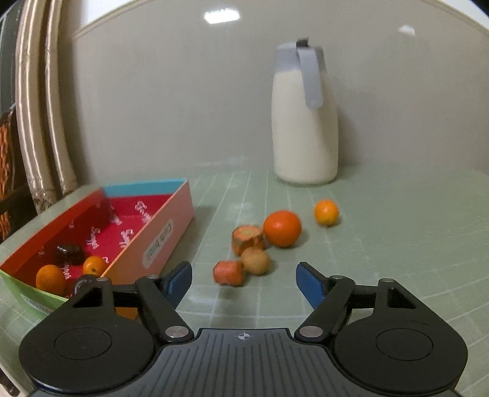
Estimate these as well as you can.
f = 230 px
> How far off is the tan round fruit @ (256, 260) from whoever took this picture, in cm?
I'd say 20.2 cm.
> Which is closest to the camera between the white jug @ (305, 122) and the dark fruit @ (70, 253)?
That would be the dark fruit.
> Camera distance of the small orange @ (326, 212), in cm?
26.7 cm or so.
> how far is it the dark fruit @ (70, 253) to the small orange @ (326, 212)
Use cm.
It comes to 32.5 cm.
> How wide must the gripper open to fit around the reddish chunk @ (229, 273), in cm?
My estimate is 2.7 cm.
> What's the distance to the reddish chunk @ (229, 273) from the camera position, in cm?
It's 19.1 cm away.
